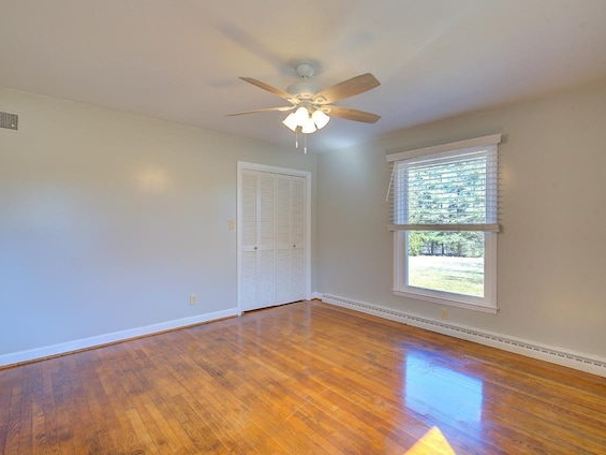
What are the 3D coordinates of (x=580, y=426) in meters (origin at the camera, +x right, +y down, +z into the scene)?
(1.71, 1.22, 1.87)

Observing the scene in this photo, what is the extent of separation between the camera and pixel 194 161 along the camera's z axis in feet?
12.8

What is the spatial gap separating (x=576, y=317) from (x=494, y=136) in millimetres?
1793

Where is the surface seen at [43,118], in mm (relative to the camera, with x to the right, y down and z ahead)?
(-2408, -1011, 2991)

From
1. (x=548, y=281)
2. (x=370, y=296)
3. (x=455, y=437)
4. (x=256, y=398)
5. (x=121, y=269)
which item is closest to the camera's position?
(x=455, y=437)

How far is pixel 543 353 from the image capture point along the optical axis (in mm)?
2783

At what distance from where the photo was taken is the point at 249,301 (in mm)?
4426

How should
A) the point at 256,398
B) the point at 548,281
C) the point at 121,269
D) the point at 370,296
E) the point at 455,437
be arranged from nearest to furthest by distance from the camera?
the point at 455,437
the point at 256,398
the point at 548,281
the point at 121,269
the point at 370,296

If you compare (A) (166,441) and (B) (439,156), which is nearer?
(A) (166,441)

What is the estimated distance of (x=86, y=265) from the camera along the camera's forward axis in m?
3.22

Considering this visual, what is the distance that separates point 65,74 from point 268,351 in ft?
9.63

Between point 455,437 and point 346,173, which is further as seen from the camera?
point 346,173

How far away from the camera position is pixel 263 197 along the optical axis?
454 centimetres

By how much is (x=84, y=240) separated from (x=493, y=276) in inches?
163

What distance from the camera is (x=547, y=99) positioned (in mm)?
2765

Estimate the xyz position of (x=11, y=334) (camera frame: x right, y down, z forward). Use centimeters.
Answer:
(-259, 95, 287)

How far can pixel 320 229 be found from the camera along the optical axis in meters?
5.11

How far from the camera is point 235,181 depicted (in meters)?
4.24

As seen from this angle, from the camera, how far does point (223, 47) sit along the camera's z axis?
2.10m

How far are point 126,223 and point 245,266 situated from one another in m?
1.56

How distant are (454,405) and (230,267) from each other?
300 centimetres

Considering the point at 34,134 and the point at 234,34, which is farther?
the point at 34,134

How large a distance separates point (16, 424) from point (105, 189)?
82.1 inches
